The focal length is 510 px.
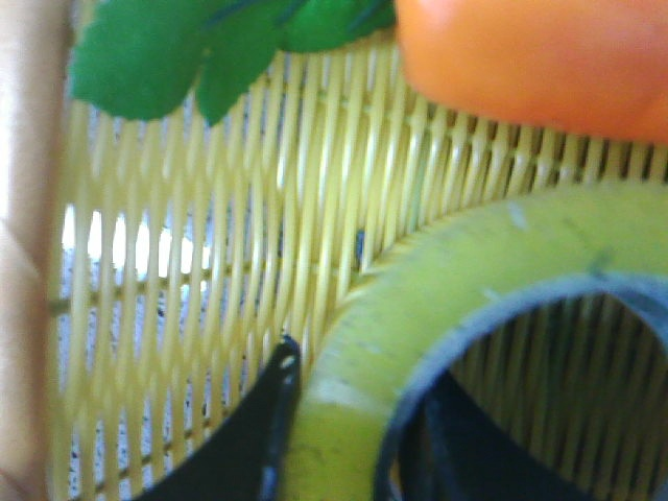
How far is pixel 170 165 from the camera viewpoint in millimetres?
106

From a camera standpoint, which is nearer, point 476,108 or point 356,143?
point 476,108

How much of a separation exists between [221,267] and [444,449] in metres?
0.069

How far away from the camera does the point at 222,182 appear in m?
0.118

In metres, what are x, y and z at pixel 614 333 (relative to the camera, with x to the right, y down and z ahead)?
(0.073, 0.025, 0.136)

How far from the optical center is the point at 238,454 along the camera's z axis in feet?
0.239

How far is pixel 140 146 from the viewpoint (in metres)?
0.099

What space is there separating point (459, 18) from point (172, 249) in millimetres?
74

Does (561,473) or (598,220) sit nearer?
(598,220)

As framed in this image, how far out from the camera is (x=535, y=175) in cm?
13.4

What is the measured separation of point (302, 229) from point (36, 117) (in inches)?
2.60

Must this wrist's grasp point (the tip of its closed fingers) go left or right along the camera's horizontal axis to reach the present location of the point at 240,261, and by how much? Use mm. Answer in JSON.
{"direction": "left", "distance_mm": 25}

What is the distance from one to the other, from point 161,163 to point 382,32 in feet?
0.213

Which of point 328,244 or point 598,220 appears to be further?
point 328,244

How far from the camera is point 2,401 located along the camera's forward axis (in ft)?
0.291

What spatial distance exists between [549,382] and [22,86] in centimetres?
13.6

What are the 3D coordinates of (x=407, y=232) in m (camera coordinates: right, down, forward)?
(0.018, -0.002, 0.136)

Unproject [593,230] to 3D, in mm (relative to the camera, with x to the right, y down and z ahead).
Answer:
(42, -2, 84)

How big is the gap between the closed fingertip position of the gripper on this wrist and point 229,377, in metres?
0.031

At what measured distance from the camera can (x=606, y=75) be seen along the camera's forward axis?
100 mm

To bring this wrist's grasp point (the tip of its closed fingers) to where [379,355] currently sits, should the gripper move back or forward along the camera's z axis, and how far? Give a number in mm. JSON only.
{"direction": "back", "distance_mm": 29}

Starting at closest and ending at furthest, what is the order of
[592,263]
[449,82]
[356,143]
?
[592,263]
[449,82]
[356,143]

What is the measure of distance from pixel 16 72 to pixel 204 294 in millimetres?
58

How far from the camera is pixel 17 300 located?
0.086 meters

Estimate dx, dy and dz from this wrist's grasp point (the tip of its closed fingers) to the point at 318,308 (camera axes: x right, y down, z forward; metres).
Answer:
(-0.006, -0.013, 0.019)

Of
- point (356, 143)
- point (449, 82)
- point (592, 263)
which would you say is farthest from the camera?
point (356, 143)

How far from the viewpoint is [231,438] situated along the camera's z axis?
0.077 m
